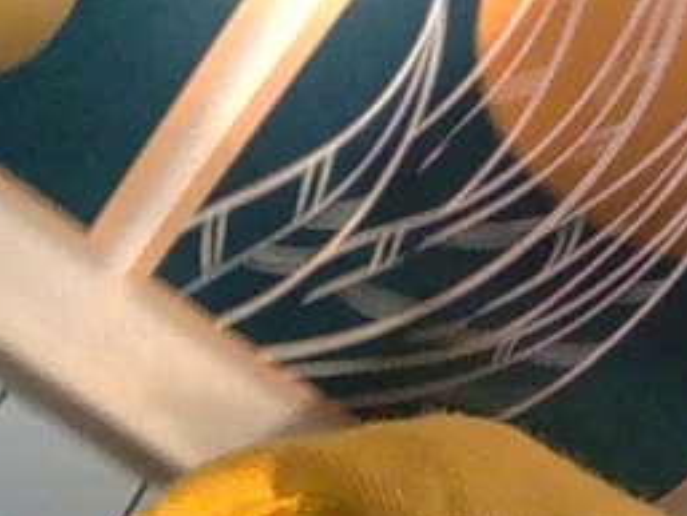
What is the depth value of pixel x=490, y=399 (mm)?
~596 mm.
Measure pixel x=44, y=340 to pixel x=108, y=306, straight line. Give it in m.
~0.05 m.
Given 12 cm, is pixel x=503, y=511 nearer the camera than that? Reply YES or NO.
YES.
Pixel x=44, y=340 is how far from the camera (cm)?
~65 cm.
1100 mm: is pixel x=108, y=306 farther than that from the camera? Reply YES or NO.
NO.
